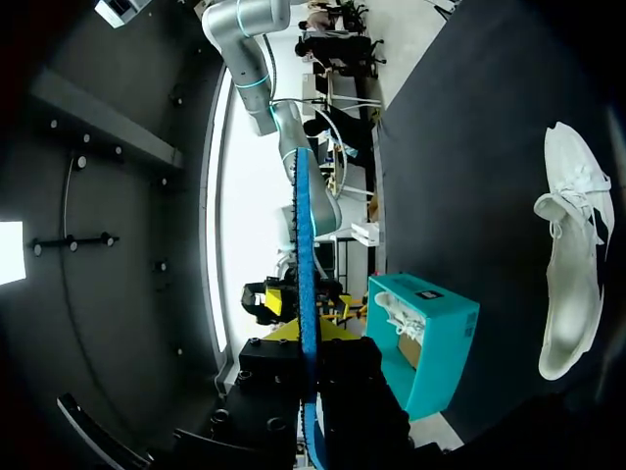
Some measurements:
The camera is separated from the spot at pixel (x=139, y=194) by 201.6 centimetres.
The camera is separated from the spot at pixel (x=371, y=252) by 318.6 centimetres.
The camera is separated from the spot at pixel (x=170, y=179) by 269.9 centimetres.
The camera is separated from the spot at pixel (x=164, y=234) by 263.9 centimetres.
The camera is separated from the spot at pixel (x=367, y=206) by 316.1 centimetres.
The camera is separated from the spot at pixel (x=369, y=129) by 218.0 centimetres.
